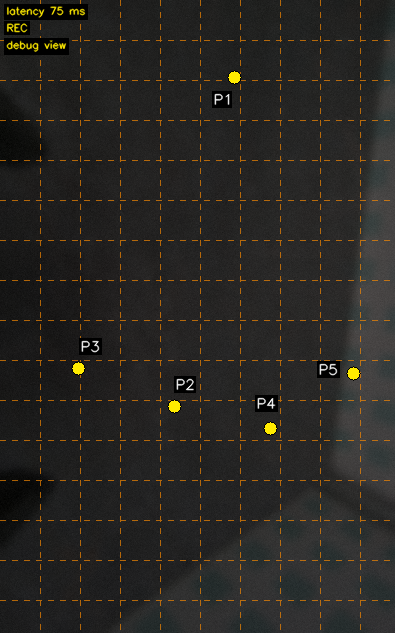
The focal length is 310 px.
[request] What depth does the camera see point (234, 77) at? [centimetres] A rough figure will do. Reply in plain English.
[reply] In this image, the depth of point (234, 77) is roughly 22cm.
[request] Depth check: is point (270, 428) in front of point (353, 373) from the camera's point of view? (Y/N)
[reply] Y
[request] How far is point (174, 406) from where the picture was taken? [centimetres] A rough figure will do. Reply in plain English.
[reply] Point (174, 406) has a depth from the camera of 23cm.
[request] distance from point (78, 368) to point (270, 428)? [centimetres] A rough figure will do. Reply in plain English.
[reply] In the real scene, point (78, 368) and point (270, 428) are separated by 20cm, point to point.
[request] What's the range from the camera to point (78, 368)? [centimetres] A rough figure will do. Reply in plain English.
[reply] Measured from the camera, point (78, 368) is 19cm away.
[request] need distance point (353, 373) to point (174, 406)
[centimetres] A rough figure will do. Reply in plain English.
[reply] distance from point (353, 373) to point (174, 406) is roughly 29cm
